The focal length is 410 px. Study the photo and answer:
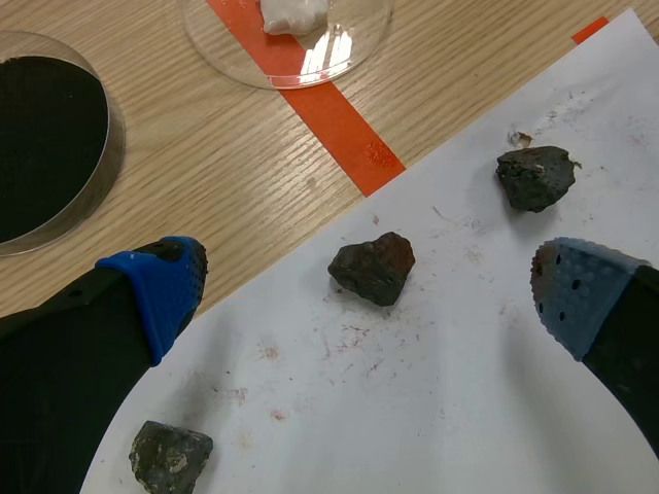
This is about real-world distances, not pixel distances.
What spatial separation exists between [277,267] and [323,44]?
0.099 metres

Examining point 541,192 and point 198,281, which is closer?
point 198,281

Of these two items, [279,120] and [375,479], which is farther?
[279,120]

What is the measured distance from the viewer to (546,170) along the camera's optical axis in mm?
139

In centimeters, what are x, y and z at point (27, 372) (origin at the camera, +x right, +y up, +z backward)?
(-4.6, -1.8, -6.0)

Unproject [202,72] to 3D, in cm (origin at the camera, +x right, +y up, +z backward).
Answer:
(-5.5, 7.7, -16.9)

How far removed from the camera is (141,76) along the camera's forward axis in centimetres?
16.9

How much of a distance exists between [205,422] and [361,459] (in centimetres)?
5.4

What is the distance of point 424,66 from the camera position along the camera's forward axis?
0.557 ft

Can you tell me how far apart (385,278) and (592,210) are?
0.290 ft

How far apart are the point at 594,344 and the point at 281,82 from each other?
5.70 inches

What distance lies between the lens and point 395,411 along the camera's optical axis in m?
0.137

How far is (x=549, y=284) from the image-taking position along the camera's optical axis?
0.100 meters

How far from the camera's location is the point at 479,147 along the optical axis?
0.160m

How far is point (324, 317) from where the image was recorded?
0.474 ft

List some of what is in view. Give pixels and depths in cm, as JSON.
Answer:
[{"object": "white paper sheet", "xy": [463, 391], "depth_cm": 13.9}, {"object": "dark reddish rock", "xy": [373, 267], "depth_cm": 13.2}]

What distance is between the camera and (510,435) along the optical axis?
13.5 centimetres

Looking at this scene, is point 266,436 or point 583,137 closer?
point 266,436
